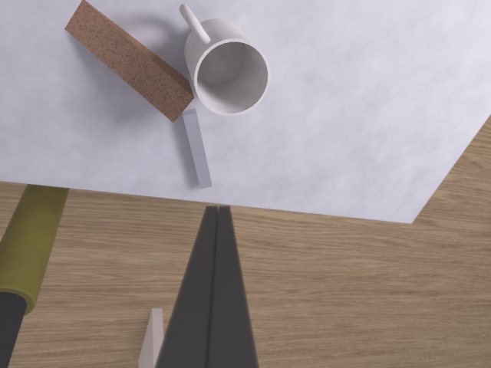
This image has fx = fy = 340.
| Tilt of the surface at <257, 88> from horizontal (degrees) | 90 |
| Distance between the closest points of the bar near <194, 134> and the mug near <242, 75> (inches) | 1.5 |
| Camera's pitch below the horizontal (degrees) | 52 |
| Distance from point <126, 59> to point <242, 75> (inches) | 5.6 |
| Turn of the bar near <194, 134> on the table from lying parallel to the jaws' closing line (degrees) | 84 |
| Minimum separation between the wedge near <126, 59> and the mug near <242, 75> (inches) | 0.4 |
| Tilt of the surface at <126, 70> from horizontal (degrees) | 24 |
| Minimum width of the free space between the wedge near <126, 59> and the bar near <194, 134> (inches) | 0.8 |
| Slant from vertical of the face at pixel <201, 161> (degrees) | 90 |
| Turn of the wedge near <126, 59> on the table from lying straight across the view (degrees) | 43 |
